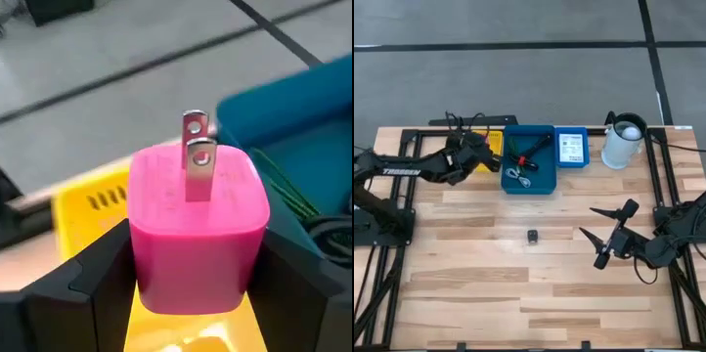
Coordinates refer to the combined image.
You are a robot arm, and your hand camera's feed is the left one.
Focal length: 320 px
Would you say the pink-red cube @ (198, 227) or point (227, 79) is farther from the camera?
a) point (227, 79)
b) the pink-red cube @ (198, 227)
a
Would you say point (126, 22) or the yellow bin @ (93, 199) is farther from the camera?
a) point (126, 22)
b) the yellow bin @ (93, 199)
a
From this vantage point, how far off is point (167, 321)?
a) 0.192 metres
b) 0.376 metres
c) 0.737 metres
a
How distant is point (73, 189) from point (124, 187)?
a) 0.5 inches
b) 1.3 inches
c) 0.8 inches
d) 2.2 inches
b
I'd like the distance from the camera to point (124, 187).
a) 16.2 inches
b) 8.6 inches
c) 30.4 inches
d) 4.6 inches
b
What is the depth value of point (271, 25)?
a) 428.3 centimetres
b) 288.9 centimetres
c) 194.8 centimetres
c
